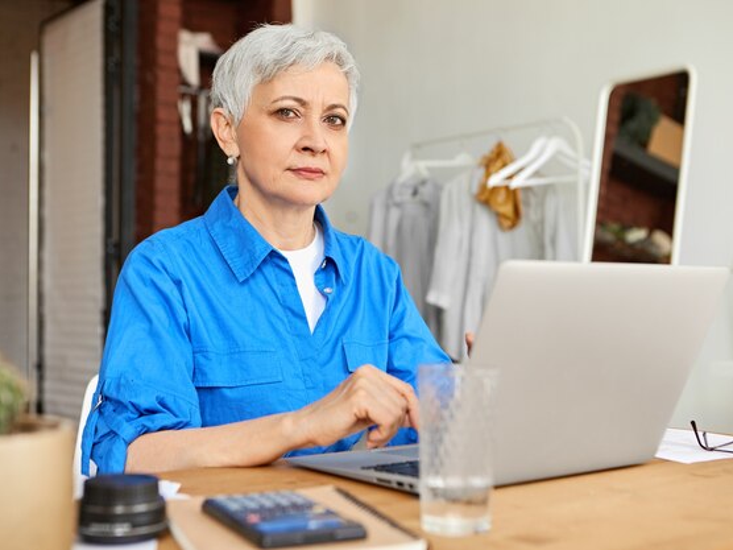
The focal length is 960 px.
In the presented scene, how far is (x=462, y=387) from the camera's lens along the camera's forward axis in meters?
0.85

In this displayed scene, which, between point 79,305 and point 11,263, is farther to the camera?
point 11,263

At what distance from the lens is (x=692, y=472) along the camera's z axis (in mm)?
1204

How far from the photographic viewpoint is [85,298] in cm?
475

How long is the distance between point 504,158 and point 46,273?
106 inches

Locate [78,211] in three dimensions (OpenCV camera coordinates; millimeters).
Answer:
(-1447, -318, 4814)

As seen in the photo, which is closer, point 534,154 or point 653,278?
point 653,278

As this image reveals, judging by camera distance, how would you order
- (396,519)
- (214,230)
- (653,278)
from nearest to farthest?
1. (396,519)
2. (653,278)
3. (214,230)

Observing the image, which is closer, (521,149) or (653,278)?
(653,278)

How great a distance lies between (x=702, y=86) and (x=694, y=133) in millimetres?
159

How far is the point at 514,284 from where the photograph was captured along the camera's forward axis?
930 mm

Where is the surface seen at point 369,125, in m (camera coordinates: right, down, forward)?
(0.02, -0.77, 4.92)

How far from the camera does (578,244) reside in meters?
3.54

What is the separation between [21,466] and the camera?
607 mm

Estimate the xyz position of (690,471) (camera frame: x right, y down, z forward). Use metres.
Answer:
(0.41, 0.25, 1.21)

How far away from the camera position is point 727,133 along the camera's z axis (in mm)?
3118

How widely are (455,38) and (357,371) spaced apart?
11.2ft

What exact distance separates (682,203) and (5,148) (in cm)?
503

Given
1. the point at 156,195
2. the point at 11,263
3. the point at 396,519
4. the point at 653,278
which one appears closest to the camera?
the point at 396,519

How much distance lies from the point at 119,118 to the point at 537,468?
3950 millimetres

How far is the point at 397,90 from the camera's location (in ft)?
15.5

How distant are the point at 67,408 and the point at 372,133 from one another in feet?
6.79

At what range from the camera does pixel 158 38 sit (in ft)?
15.3
